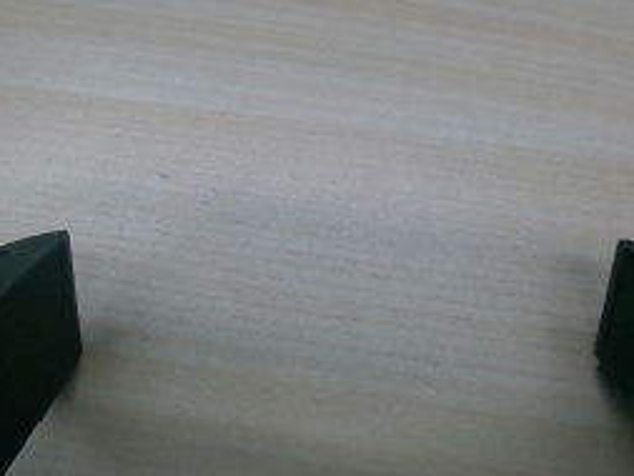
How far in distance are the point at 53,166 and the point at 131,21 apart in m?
0.03

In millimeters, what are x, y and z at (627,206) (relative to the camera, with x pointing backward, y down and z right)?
(-84, -5, 47)

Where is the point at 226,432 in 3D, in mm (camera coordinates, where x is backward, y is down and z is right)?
(-66, 23, -11)

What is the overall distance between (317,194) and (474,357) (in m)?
0.03

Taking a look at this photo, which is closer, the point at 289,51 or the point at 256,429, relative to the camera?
the point at 256,429

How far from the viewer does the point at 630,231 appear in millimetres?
82

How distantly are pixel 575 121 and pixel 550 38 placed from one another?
0.02m

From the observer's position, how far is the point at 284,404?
68 millimetres

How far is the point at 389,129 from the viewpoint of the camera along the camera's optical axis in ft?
0.29

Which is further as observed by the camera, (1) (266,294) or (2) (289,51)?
(2) (289,51)

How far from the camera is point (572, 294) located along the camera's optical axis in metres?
0.08

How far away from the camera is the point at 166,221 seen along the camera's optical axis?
7.8cm

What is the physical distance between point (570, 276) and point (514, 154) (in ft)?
0.07

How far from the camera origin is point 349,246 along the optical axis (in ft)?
0.26

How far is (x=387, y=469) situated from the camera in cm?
6.6

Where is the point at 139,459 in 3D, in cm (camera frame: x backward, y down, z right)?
(-6.4, 2.6, -2.1)

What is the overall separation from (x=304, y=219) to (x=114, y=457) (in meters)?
0.04

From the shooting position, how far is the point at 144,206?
3.11 inches

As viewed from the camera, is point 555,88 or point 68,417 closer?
point 68,417

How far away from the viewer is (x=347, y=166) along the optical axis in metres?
0.08
